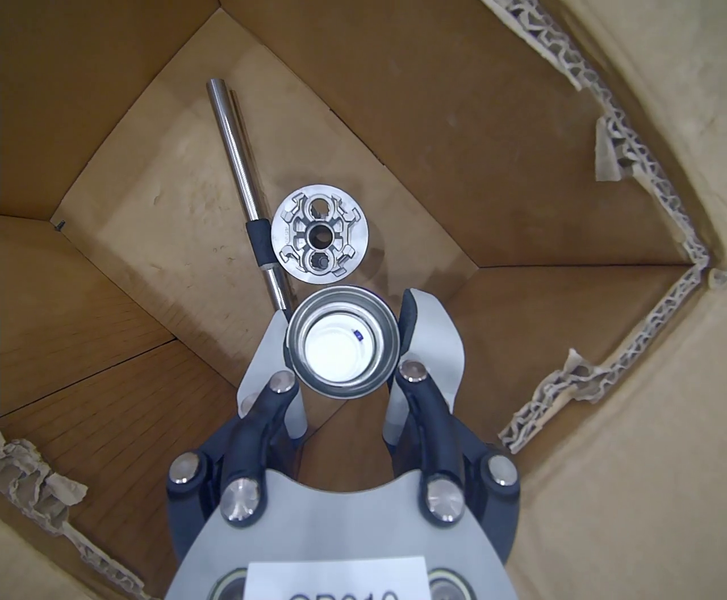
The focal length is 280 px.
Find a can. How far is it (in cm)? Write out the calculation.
Position in the image: (342, 338)
Opposite edges: (288, 353), (398, 331)
Size in pixels = sqrt((398 - 288)^2 + (353 - 331)^2) = 112 px
Physical size ≈ 3.8 cm
Distance from the camera = focal length * physical size / size in pixels = 280 * 3.8 / 112 = 9.5 cm
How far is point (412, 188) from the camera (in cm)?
20.9
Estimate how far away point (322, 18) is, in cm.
12.5
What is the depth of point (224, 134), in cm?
19.0
